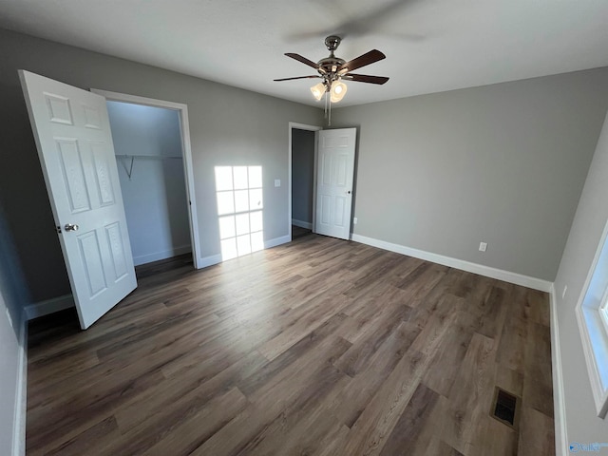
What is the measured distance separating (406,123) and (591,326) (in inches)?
126

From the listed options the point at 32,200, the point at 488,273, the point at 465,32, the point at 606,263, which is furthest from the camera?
the point at 488,273

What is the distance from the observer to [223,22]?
178 cm

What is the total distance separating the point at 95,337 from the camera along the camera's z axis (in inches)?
82.0

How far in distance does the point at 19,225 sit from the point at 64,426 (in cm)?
182

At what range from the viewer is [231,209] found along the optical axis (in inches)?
145

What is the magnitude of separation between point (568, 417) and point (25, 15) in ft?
14.0

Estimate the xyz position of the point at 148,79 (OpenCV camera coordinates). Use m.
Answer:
(-1.70, -1.63, 2.67)

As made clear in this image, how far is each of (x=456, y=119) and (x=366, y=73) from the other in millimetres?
1506

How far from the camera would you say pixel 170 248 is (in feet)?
12.8

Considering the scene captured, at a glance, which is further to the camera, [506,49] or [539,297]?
[539,297]

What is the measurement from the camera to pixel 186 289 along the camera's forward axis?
2895 millimetres

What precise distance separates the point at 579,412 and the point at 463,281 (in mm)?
2157

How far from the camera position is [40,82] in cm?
182

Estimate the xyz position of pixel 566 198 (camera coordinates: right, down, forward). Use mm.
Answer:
(2941, -335, 2730)

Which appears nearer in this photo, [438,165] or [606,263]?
[606,263]

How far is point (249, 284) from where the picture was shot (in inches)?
119

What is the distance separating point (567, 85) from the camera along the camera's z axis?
8.41ft

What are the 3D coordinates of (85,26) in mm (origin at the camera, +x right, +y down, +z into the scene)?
(-1672, -1548, 1870)

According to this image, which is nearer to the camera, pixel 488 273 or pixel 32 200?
pixel 32 200

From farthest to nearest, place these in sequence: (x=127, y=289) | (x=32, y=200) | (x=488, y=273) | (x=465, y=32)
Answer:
(x=488, y=273), (x=127, y=289), (x=32, y=200), (x=465, y=32)

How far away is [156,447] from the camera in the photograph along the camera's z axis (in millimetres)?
1294

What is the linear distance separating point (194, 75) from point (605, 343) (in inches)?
162
